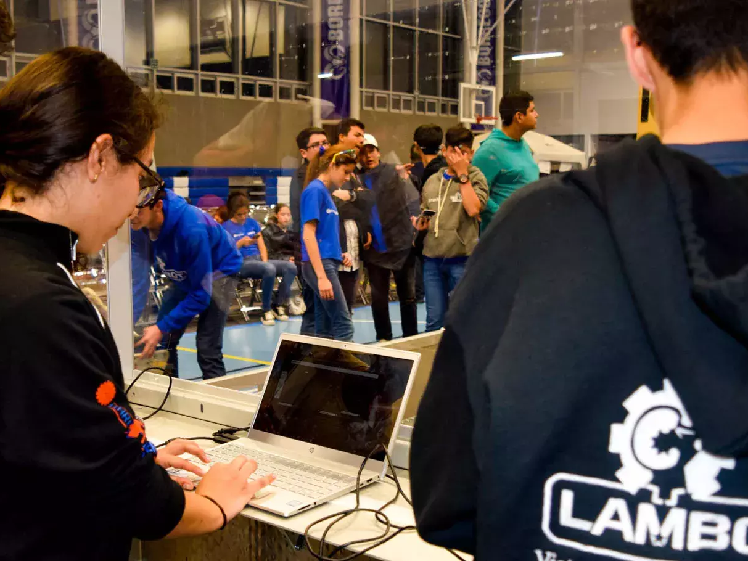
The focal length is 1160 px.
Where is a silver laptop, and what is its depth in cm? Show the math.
Pixel: (322, 419)
Opposite edges: (249, 503), (388, 349)
Span in the image = √((388 - 249)² + (503 - 349)²) = 207 px
Physical span ≈ 38.3 cm
Depth = focal length · physical span / span in the image = 1160 · 38.3 / 207 = 214.6 cm
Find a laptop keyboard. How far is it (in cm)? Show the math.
Pixel: (283, 470)
Opposite edges: (170, 470), (351, 486)
Span in the image = √((351 - 170)² + (486 - 470)²) = 182 px
Physical span ≈ 32.2 cm
Depth = focal length · physical span / span in the image = 1160 · 32.2 / 182 = 205.2 cm
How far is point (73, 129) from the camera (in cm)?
160.6
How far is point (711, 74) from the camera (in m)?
1.230
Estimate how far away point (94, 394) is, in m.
1.540
